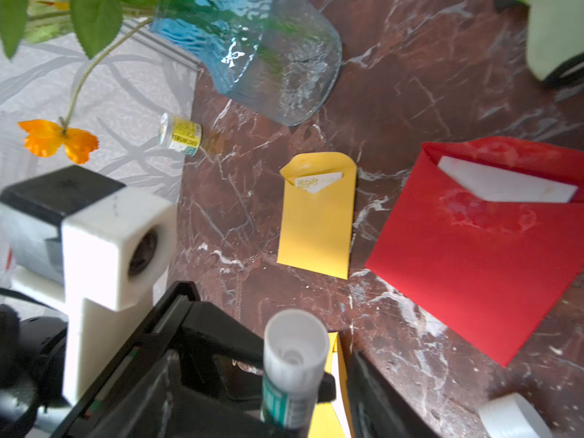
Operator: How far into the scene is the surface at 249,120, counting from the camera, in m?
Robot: 0.447
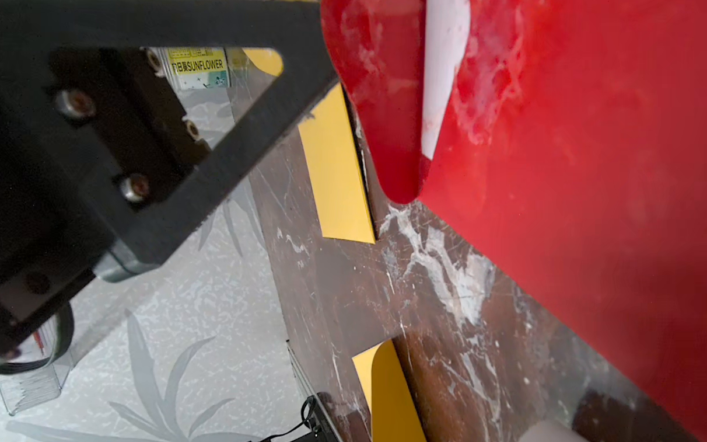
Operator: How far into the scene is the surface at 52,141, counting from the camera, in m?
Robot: 0.107
